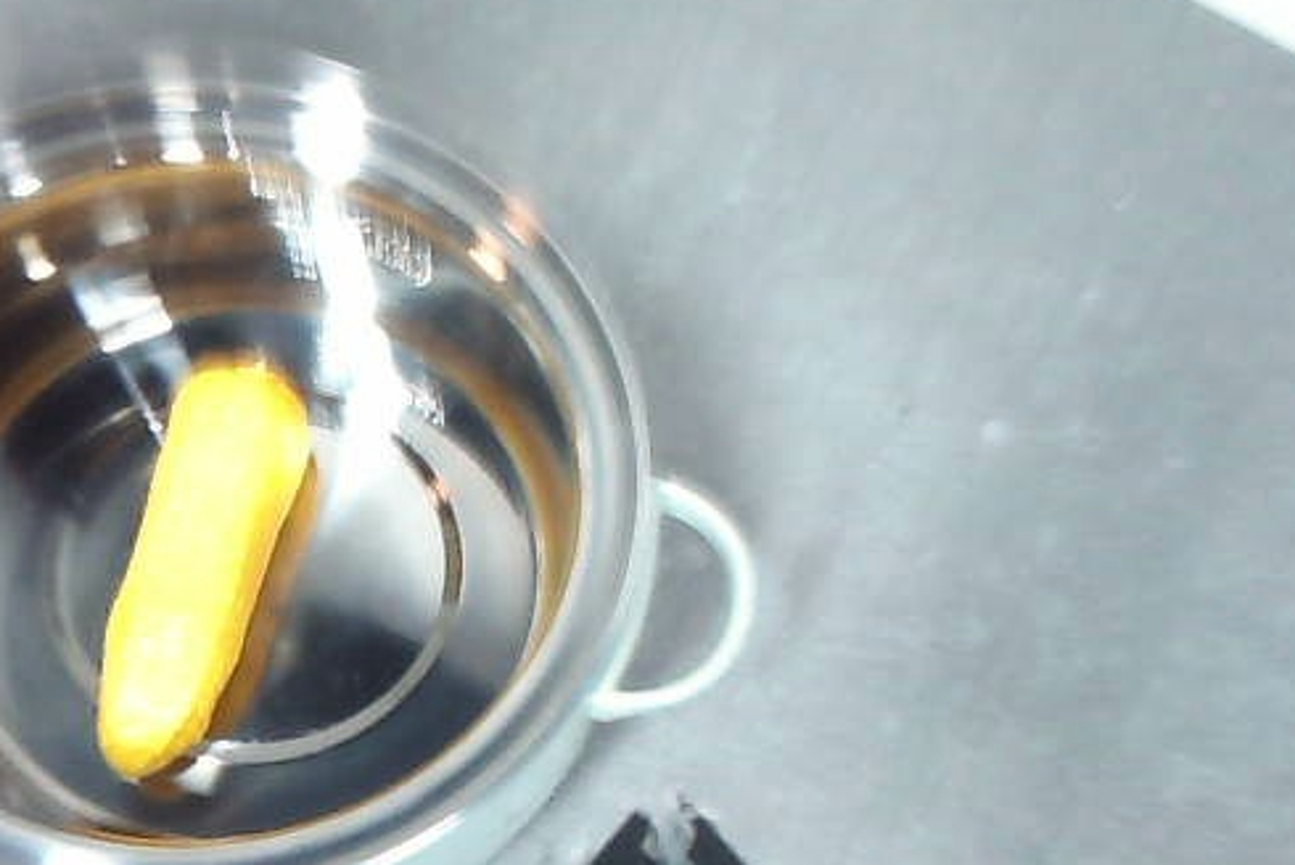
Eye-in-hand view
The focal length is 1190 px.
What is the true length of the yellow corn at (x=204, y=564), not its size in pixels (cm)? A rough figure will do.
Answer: 13
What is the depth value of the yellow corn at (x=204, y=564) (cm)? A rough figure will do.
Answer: 35
